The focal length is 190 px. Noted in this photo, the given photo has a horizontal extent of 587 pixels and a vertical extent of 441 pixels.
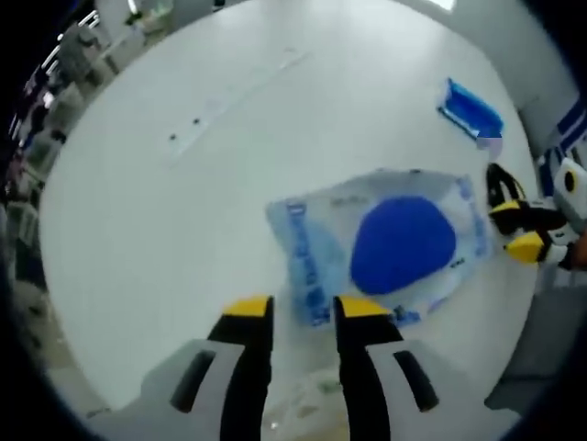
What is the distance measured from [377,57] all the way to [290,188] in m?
0.308

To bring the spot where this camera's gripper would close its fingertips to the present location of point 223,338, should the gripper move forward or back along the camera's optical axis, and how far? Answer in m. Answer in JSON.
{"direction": "back", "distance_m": 0.057}

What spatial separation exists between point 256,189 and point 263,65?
208 millimetres

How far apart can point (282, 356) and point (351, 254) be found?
0.334 ft

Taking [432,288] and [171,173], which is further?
[171,173]

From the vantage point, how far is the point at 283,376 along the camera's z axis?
123mm

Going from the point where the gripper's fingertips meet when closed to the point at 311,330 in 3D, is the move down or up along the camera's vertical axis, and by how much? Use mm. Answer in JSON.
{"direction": "down", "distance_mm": 40}

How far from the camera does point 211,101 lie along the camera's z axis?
20.1cm

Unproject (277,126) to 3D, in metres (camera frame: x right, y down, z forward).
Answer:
(-0.024, -0.093, 0.187)

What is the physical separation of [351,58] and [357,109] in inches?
5.57

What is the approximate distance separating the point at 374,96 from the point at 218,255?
0.844 feet

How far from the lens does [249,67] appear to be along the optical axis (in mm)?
222

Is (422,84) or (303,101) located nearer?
(303,101)

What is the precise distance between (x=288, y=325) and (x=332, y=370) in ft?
0.191

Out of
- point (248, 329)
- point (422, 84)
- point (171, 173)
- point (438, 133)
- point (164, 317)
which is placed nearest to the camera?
point (248, 329)

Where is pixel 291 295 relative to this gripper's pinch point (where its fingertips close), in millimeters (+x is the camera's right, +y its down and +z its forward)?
(-5, 11, 19)

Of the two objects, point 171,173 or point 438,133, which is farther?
point 438,133

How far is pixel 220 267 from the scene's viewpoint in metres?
0.148

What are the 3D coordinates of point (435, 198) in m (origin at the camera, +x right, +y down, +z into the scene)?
(0.131, -0.017, 0.156)

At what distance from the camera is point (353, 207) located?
0.150 metres

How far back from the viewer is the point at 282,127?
0.187 m

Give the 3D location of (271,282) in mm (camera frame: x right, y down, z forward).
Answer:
(-23, 52, 146)

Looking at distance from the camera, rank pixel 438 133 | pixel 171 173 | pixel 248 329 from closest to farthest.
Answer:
pixel 248 329 < pixel 171 173 < pixel 438 133

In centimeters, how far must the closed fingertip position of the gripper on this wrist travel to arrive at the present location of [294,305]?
2.6

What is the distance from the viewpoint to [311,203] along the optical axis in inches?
5.79

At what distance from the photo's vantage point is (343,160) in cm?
17.7

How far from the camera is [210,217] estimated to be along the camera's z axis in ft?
0.524
